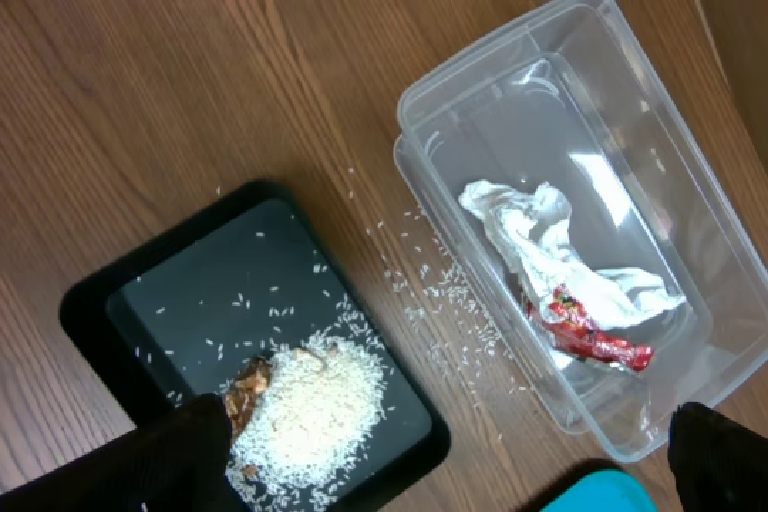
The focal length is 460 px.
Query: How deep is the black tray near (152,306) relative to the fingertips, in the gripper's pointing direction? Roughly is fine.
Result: 10 in
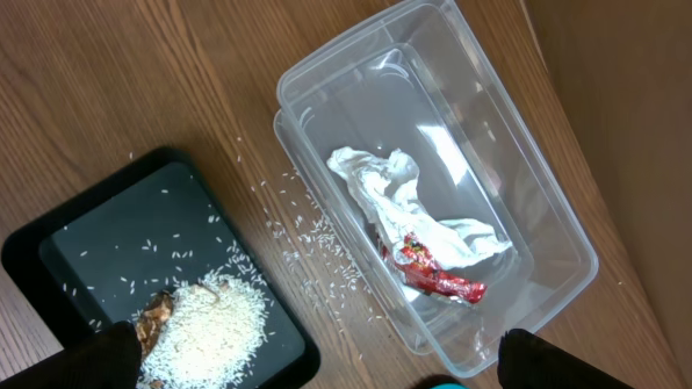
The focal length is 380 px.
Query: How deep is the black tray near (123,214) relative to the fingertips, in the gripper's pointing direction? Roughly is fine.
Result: 10 in
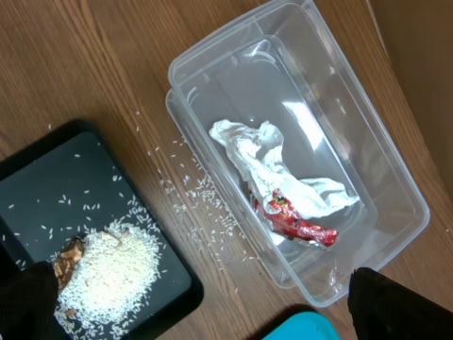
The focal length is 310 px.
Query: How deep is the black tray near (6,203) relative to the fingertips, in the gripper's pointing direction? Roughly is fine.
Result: 10 in
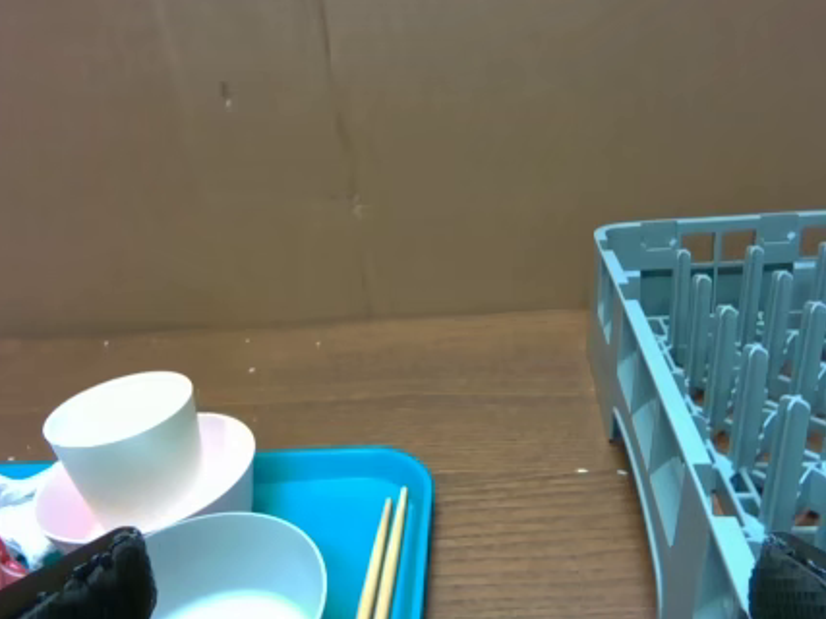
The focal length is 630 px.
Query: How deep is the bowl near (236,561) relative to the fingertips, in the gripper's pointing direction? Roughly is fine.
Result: 6 in
